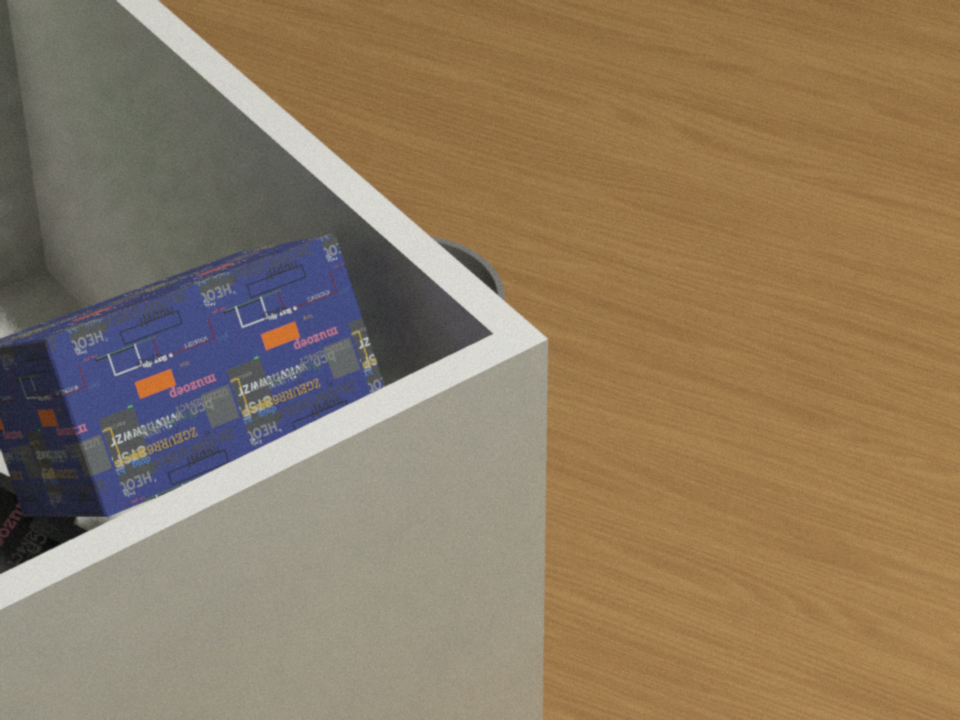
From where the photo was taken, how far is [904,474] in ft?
3.997

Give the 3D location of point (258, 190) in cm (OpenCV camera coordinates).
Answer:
(-8.9, -6.8, 107.5)

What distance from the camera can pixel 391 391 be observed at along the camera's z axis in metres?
0.933

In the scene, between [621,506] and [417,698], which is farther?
[621,506]

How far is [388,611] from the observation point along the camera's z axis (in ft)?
3.230

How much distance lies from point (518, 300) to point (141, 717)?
433mm

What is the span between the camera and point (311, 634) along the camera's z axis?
964mm

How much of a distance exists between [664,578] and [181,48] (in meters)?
0.311

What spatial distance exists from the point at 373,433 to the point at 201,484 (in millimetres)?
64

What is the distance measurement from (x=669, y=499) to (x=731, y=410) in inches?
2.64

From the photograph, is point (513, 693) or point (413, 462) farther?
point (513, 693)

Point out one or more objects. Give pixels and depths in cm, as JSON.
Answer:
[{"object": "box", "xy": [179, 378], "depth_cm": 94.0}]

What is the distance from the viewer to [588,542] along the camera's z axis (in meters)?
1.187

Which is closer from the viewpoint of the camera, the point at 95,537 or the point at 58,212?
the point at 95,537

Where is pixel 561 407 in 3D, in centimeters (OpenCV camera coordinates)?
(3.8, 2.2, 125.3)

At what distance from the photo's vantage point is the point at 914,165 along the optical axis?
1.390 meters

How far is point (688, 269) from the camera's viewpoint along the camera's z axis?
4.358 feet

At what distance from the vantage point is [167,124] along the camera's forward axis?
1124 mm
